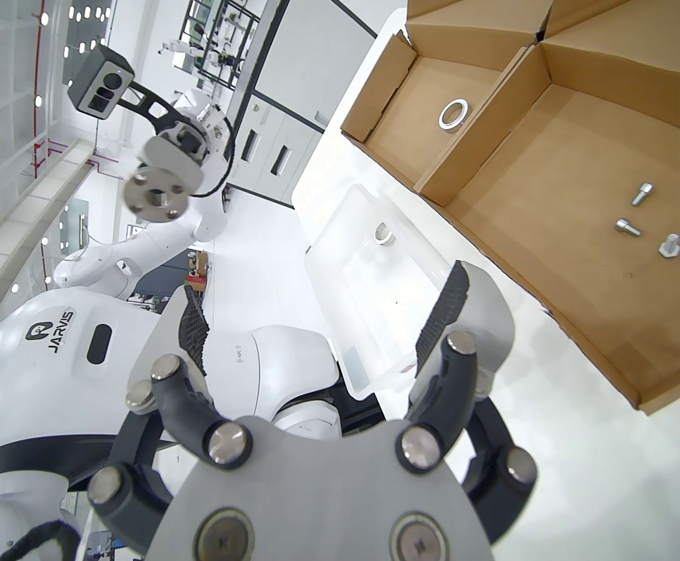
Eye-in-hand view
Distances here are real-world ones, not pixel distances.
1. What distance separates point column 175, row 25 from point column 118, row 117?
7.0ft
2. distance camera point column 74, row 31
12.5ft
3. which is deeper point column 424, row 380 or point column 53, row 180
point column 53, row 180
